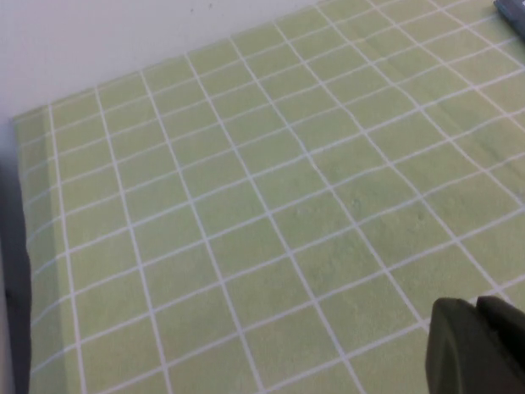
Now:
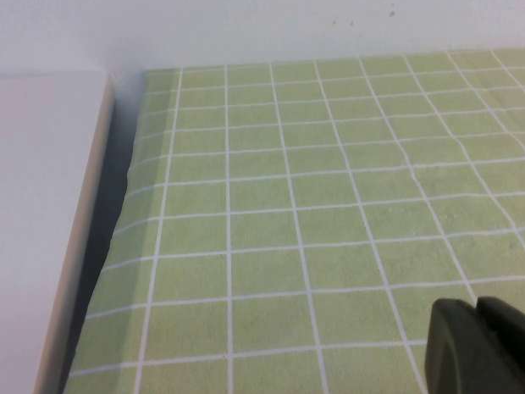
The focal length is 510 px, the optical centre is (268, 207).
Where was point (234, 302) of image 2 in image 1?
[170, 369]
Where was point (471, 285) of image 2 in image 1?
[391, 272]
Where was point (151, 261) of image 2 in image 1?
[74, 349]
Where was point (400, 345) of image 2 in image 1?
[339, 361]
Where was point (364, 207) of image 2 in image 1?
[273, 215]
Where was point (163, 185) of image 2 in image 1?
[65, 254]
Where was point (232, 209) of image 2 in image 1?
[143, 260]
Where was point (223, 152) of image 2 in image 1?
[118, 194]
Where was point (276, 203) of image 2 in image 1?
[186, 239]
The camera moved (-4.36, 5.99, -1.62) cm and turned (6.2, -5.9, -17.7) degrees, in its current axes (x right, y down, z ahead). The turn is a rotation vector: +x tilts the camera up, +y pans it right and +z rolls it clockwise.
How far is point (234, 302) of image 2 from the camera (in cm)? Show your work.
In image 1: (170, 369)
Lens distortion: small
With the camera's turn undone = (170, 369) rotated by (-6.2, 5.9, 17.7) degrees = (166, 397)
Shift in y = 397 - 302 = 95 px
Pixels from centre = 397 - 207 = 190 px
Depth = (focal length × move down - pixels from centre × move ahead) / shift = (510 × 5.99 - 190 × (-1.62)) / 95 = (3054.9 - (-307.8)) / 95 = 3362.7 / 95 = 35.4 cm
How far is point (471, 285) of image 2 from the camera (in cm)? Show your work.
In image 1: (391, 272)
Lens distortion: small
With the camera's turn undone = (391, 272) rotated by (-6.2, 5.9, 17.7) degrees = (415, 376)
Shift in y = 376 - 285 = 91 px
Pixels from centre = 376 - 207 = 169 px
Depth = (focal length × move down - pixels from centre × move ahead) / shift = (510 × 5.99 - 169 × (-1.62)) / 91 = (3054.9 - (-273.78)) / 91 = 3328.68 / 91 = 36.6 cm
